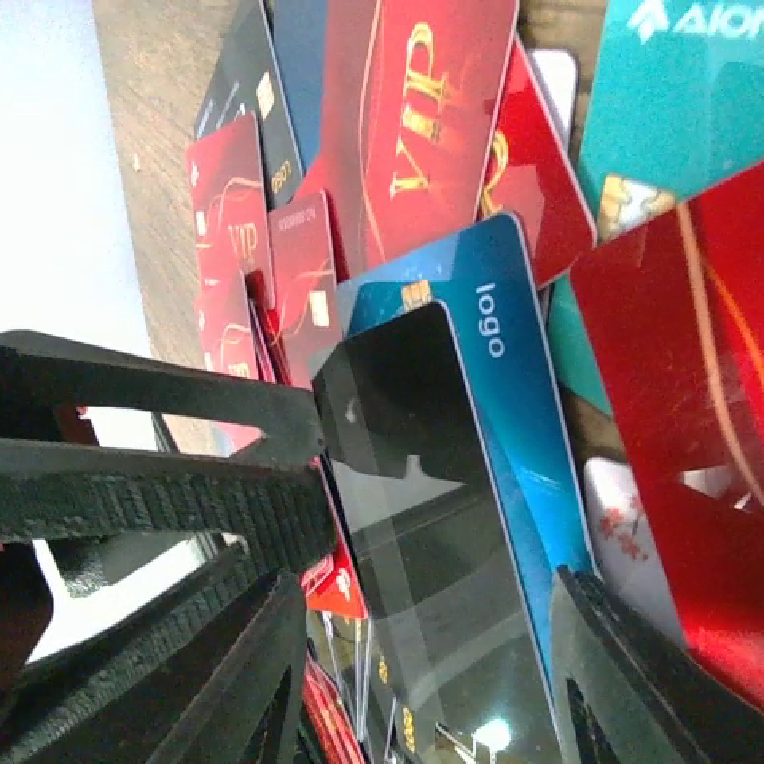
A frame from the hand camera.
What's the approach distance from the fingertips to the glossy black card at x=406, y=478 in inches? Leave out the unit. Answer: 1.4
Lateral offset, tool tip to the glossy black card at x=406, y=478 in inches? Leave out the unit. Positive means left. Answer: 0.2
